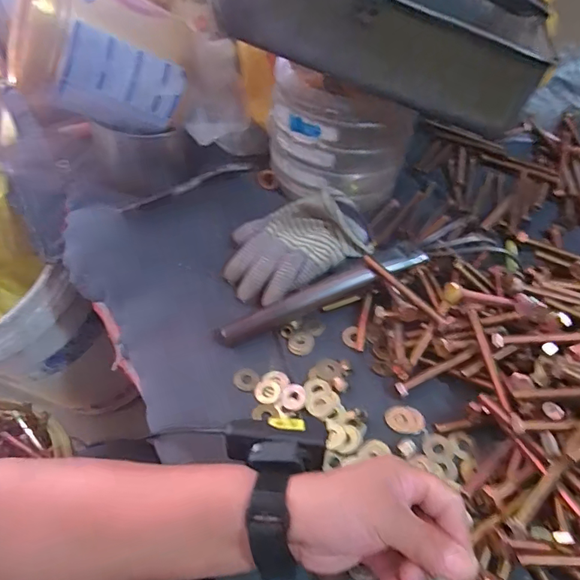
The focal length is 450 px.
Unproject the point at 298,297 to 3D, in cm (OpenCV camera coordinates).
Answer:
(0.8, 0.9, 45.5)

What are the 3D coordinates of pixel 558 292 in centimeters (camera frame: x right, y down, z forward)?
(25.7, 0.3, 43.8)

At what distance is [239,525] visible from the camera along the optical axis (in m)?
0.267

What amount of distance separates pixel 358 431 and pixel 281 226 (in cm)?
23.8

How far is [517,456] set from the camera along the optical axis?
1.135 feet

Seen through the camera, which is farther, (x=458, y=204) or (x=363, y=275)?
(x=458, y=204)

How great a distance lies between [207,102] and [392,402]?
391 mm

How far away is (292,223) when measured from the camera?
518mm

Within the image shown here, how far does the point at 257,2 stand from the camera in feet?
1.334

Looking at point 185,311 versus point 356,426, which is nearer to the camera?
point 356,426

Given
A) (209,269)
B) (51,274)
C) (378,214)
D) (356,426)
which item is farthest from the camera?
(51,274)

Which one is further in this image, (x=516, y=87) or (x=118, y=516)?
(x=516, y=87)

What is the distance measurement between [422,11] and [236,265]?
0.905ft

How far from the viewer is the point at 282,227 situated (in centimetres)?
50.7

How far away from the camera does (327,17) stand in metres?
0.399

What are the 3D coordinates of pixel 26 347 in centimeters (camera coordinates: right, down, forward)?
(-37.9, 8.3, 63.7)

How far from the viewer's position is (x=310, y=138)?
0.490 m

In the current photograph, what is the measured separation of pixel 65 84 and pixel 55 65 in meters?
0.019

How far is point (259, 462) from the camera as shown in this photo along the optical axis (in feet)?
0.948

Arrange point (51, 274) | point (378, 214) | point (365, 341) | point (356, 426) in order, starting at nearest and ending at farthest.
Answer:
point (356, 426)
point (365, 341)
point (378, 214)
point (51, 274)

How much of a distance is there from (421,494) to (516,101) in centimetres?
34.6

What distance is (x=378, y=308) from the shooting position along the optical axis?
436 mm

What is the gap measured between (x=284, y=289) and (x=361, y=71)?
0.216m
